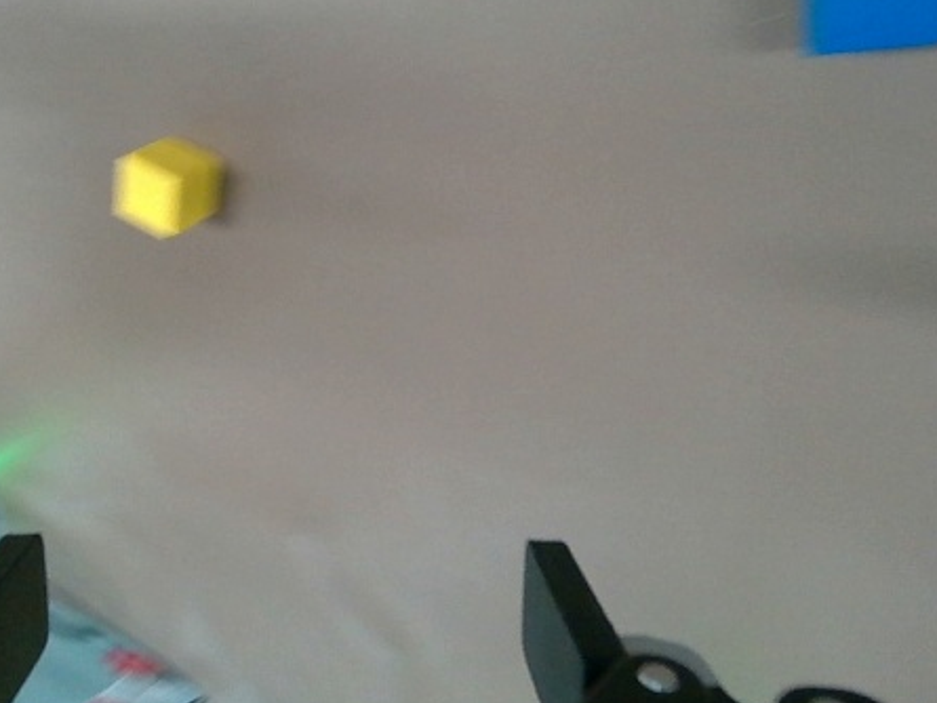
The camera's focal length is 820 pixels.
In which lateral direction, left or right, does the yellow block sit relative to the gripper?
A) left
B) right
A
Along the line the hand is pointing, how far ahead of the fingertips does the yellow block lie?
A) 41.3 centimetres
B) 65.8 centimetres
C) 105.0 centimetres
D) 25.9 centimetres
A
